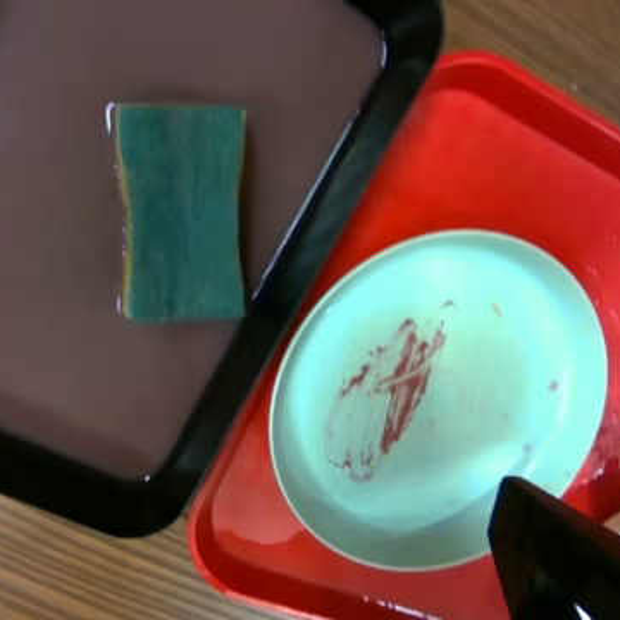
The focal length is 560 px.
Determine if the end effector, advanced 0.09 m along its pointing direction, would still be short of the green sponge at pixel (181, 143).
Answer: yep
Determine if the end effector, advanced 0.1 m along its pointing direction, would still be short of the wet red tray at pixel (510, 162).
Answer: yep
How far should the fingers shift up or down, in the wrist frame, to be in line with the green sponge, in metres?
Answer: 0.034 up
The wet red tray: lateral and vertical shift needed to align the TCP, in metres?
Answer: 0.139 right / 0.017 up
In order to align with the green sponge, should the arm translate left or right?
Answer: left
